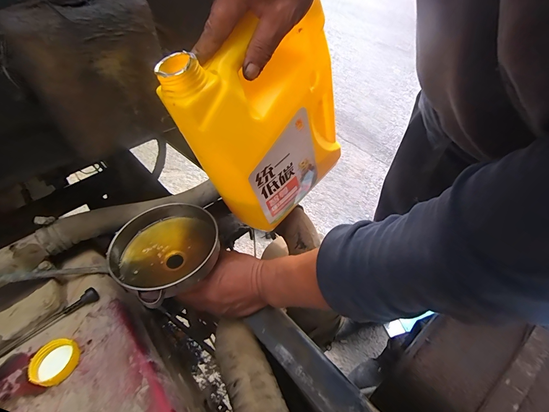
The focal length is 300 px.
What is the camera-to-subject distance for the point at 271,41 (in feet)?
0.992

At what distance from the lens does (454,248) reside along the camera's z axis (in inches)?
8.13

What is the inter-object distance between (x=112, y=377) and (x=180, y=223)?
20.0cm

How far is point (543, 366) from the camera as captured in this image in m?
0.371

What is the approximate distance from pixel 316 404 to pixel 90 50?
48.5 cm

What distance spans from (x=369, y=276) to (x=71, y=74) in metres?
0.387

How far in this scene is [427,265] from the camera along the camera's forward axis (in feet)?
0.725

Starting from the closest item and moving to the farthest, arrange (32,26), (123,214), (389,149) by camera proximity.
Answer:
(32,26) < (123,214) < (389,149)

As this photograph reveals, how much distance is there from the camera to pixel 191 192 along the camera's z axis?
0.522 metres

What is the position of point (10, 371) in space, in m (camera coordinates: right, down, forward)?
(-0.295, 0.185, 0.332)

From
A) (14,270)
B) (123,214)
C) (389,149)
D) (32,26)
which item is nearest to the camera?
(32,26)

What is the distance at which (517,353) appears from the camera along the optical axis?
382mm

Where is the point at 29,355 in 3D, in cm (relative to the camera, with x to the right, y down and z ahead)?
(-28.6, 17.4, 34.7)

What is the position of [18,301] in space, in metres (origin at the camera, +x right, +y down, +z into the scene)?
(-0.327, 0.122, 0.379)

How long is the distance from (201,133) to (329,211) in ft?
4.285

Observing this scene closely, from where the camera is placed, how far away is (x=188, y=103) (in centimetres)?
28.5

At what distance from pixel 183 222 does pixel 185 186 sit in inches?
52.82

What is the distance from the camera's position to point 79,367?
332 millimetres

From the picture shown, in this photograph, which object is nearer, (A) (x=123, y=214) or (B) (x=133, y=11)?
(B) (x=133, y=11)

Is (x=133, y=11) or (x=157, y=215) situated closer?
(x=133, y=11)

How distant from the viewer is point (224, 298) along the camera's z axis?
1.313 ft

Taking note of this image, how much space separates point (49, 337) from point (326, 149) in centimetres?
44.7

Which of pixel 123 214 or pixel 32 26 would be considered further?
pixel 123 214
